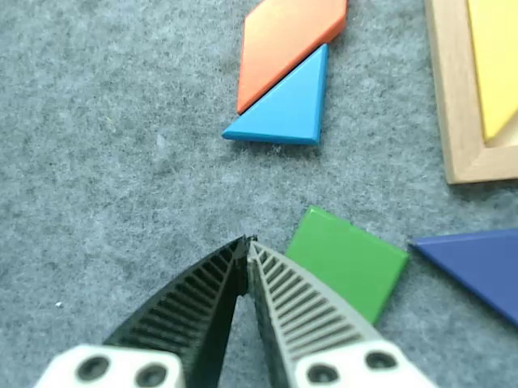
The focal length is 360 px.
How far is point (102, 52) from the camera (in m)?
0.148
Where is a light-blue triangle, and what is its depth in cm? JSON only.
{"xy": [287, 109], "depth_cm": 12.5}
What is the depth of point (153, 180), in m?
0.141
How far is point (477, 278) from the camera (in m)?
0.112
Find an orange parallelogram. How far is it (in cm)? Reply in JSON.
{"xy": [287, 44], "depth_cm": 12.6}
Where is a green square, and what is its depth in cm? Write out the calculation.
Location: (348, 262)
Opposite edges: (292, 238), (392, 290)
Size in the image = √((392 - 292)² + (290 - 238)²) = 113 px
Real size ≈ 3.5 cm
Distance from the camera = focal length · real size / size in the image = 360 · 3.5 / 113 = 11.2 cm
